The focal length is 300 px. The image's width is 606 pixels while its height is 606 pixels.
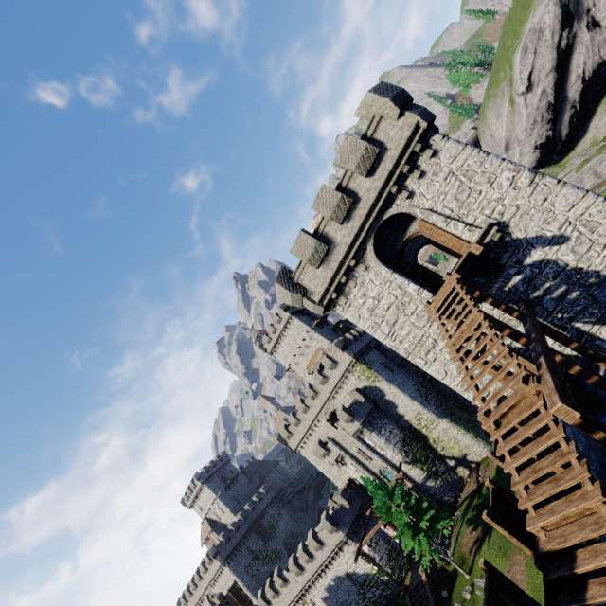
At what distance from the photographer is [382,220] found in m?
15.1

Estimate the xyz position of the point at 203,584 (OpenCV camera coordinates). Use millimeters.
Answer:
(-20348, 57379, 61719)

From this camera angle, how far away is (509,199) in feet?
42.2

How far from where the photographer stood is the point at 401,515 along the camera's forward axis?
27266mm

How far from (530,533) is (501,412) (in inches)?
98.2

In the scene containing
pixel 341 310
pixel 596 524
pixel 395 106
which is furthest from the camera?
pixel 341 310

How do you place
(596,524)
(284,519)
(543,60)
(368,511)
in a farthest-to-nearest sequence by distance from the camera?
(284,519)
(543,60)
(368,511)
(596,524)

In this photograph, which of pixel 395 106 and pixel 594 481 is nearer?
pixel 594 481

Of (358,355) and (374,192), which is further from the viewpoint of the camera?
(358,355)

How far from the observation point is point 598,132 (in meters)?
54.1

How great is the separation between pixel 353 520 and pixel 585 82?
78.8 m

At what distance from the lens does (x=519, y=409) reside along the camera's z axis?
7363mm

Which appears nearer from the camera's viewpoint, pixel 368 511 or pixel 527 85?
pixel 368 511

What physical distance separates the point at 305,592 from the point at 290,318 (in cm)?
4198

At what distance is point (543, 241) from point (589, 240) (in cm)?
143

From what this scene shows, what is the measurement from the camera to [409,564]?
32375 mm

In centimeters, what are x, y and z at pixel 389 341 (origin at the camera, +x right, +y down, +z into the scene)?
(447, 198, 1565)

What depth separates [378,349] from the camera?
54.5m

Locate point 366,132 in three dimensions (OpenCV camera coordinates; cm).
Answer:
(310, -829, 1470)

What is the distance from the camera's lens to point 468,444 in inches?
1496

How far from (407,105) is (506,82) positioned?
205 ft

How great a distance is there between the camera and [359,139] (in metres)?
14.3

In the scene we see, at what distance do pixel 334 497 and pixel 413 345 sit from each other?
1417 inches
